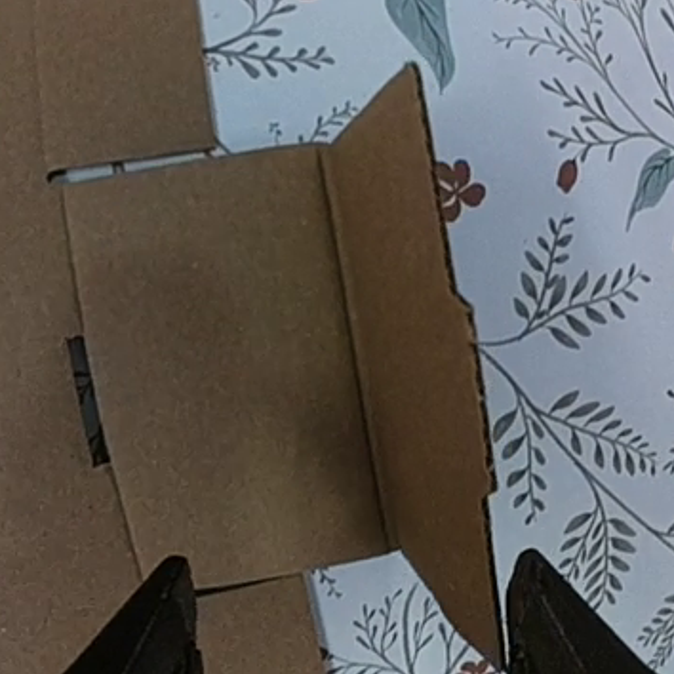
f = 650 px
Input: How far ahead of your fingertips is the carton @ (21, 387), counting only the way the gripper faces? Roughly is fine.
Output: 5 cm
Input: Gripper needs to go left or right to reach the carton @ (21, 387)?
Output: left
